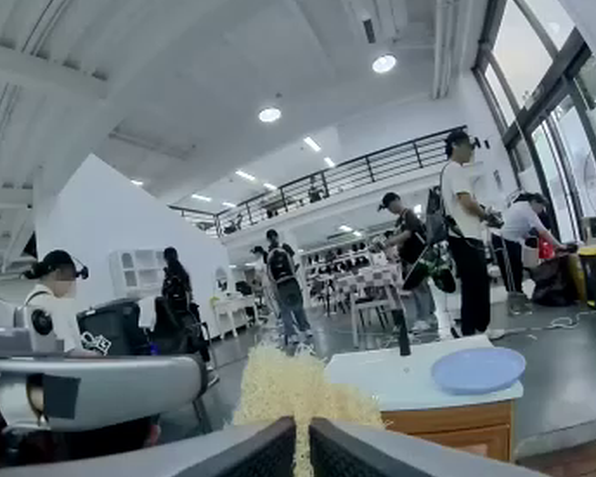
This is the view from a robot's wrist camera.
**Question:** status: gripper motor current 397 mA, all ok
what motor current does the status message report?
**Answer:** 397 mA

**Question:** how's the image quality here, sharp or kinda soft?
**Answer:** it's a bit soft and grainy, with bright light coming from the windows and ceiling lamps.

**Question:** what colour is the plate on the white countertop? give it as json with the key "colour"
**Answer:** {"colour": "light blue"}

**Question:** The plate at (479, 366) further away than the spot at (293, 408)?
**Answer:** yep

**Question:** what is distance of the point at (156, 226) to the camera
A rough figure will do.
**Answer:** 4.4 m

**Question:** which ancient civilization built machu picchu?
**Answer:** the inca built machu picchu in the 15th century.

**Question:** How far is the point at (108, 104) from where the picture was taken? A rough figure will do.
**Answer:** 1.6 m

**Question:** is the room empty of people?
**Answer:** no, several people are there

